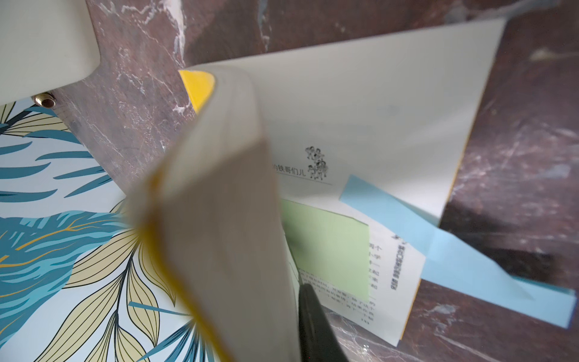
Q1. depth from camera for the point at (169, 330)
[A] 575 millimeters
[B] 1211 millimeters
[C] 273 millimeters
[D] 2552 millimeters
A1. A

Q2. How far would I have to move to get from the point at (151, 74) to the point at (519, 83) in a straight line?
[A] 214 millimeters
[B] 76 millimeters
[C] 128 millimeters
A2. A

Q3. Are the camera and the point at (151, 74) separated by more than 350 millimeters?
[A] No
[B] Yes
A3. A

